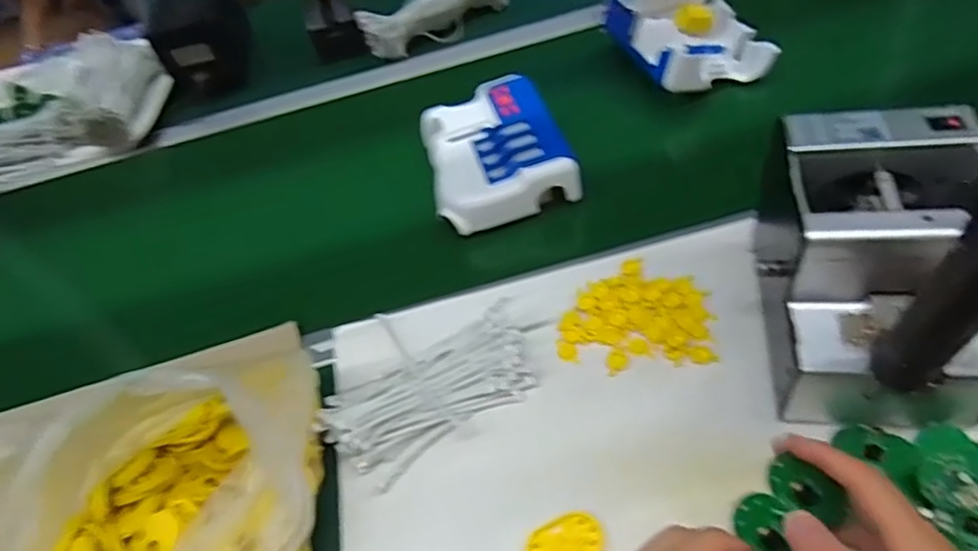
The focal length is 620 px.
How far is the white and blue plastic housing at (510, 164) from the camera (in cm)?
67.2
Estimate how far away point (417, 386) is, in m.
0.501
